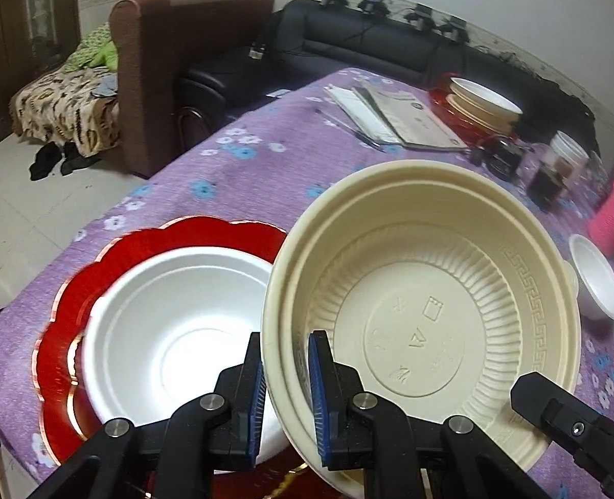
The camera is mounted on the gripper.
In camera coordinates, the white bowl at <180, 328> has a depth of 0.188 m.
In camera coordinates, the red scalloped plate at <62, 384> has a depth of 0.127 m.
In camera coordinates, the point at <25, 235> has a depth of 1.076 m.
